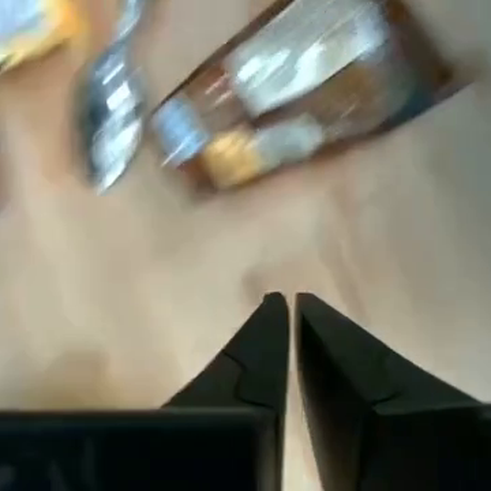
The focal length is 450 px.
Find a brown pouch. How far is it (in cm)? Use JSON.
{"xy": [333, 70], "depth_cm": 18.3}
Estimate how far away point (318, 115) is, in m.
0.179
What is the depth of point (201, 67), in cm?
18.8
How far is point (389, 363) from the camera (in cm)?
7.2
